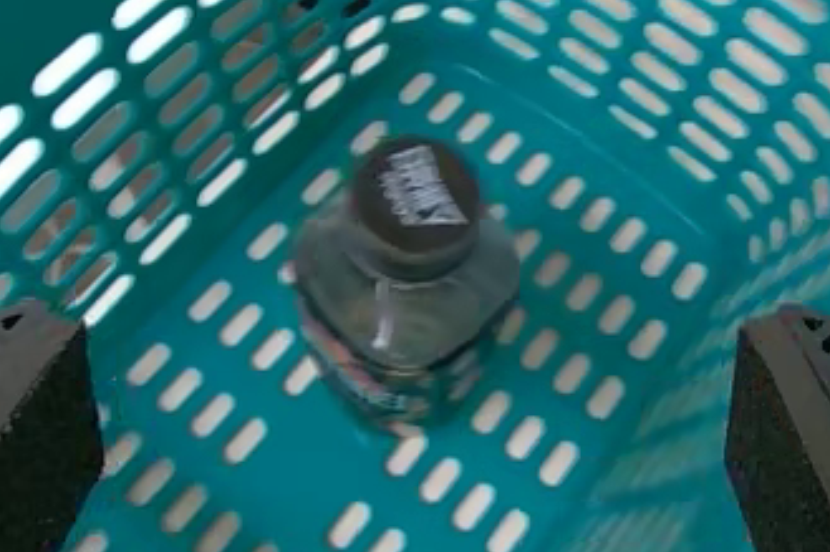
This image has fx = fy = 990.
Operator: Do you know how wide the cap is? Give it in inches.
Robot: Around 1.4 inches across.
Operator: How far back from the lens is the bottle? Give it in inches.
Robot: About 10.7 inches.
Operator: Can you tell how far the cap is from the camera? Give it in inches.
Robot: 11.0 inches, roughly.
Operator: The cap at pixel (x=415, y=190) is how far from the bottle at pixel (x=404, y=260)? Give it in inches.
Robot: About 0.8 inches, straight-line.
